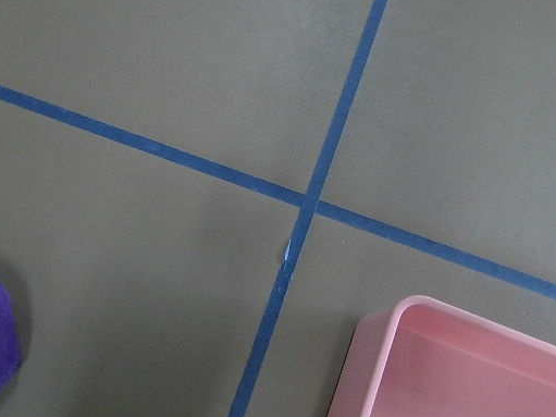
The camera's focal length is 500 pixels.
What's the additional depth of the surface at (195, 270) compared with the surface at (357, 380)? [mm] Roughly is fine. Estimated 68 mm.
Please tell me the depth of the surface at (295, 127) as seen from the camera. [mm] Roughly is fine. The surface at (295, 127) sits about 374 mm away.
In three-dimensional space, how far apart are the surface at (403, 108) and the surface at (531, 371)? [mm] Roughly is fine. That's roughly 202 mm.
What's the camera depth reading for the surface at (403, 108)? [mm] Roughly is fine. Estimated at 384 mm.
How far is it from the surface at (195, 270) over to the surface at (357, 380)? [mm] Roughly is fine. My estimate is 132 mm.
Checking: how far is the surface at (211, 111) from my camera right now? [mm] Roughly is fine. Somewhere near 371 mm.
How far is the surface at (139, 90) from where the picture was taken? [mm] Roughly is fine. Close to 370 mm.
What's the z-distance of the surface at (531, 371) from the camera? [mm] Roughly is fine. 344 mm, roughly.
